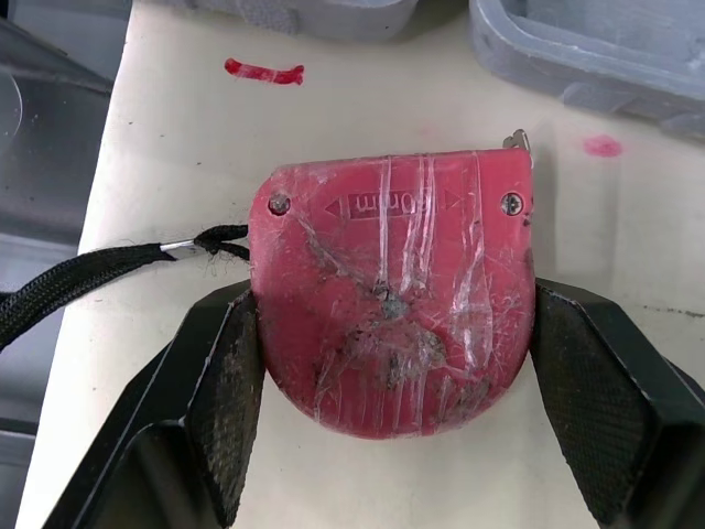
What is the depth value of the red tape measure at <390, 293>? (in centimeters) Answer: 8.6 centimeters, roughly.
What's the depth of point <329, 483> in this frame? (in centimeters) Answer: Looks like 10.1 centimeters.
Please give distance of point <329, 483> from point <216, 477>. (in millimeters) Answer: Close to 45 millimeters.
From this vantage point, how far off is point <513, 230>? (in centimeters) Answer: The depth is 8.6 centimeters.
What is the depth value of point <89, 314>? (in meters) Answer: 0.101 meters from the camera.
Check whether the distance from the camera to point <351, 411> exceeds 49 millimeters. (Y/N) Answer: Y
